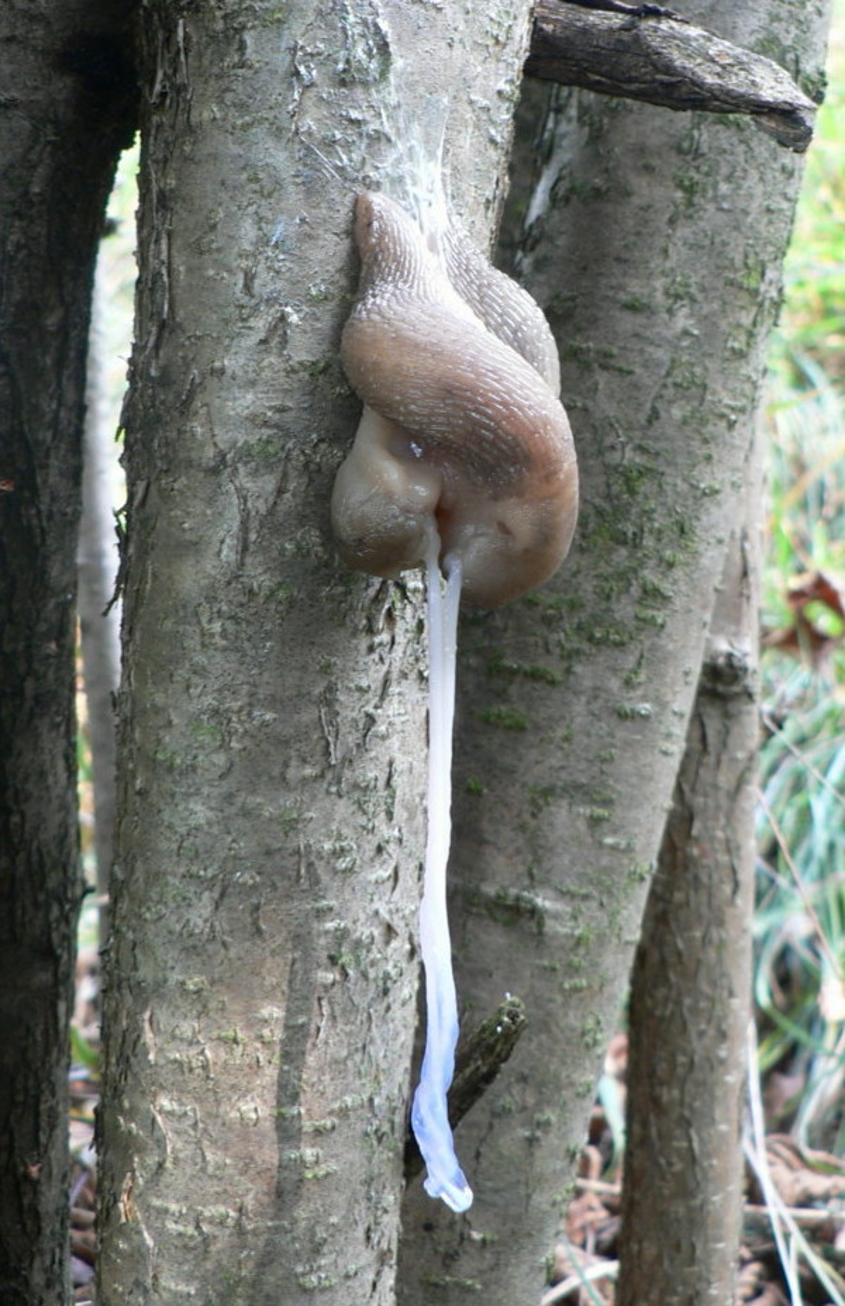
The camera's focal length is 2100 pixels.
What is the direct line distance between the thin tree trunk near (695, 977) and the twig near (476, 1067)?

17.1 centimeters

What's the length of the vector from the surface at (100, 570) to the surface at (548, 23)?

24.9 centimeters

Find the depth of the thin tree trunk near (695, 977).

53.3 centimeters

Roughly how much farther back than the surface at (535, 406) is the surface at (61, 199)?

6.5 centimeters

How much further from the lens than the surface at (548, 23) is the surface at (100, 570)?

20.1 centimeters

Let me check the distance from the surface at (535, 406) to the surface at (61, 199).

11.6 centimeters

